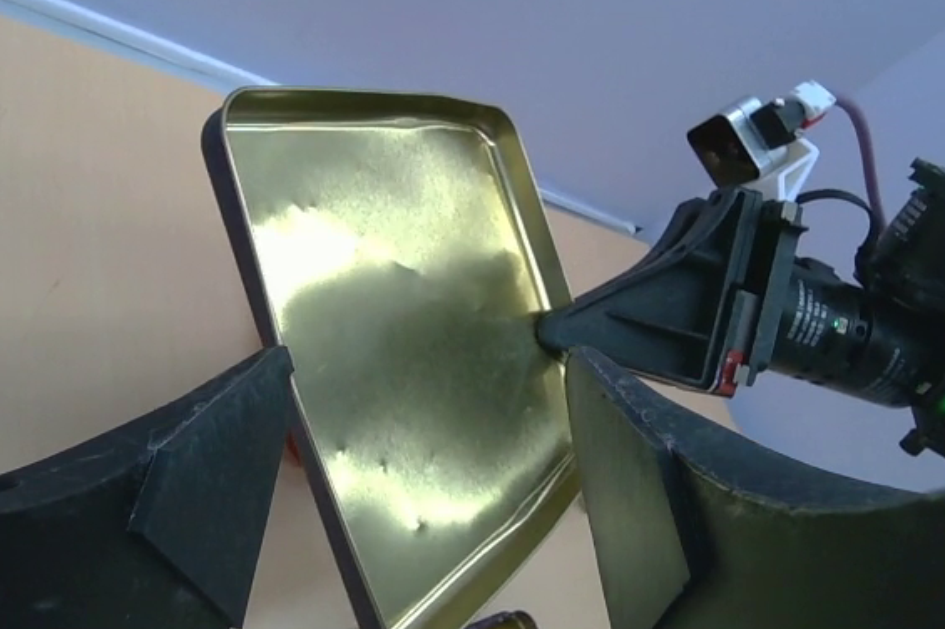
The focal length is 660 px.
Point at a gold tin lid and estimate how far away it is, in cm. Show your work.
Location: (387, 225)
Edge pixels: (344, 91), (500, 585)
Size in pixels = √((500 - 344)² + (585 - 91)²) = 518 px
Actual size ≈ 18.0 cm
Depth = focal length × actual size / size in pixels = 660 × 18.0 / 518 = 22.9 cm
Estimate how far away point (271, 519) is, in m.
0.371
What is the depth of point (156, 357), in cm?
37.1
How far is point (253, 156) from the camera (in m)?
0.199
